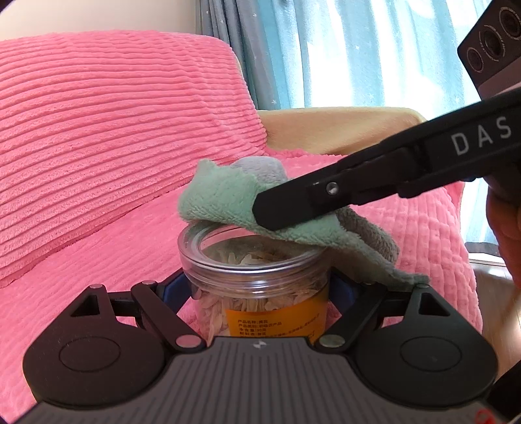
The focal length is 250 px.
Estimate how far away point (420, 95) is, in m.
0.789
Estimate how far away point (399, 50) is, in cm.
74.1
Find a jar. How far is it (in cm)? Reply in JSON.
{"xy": [256, 286], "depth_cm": 10.2}
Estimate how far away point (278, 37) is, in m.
0.883
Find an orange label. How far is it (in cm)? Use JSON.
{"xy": [304, 318], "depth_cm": 11.2}
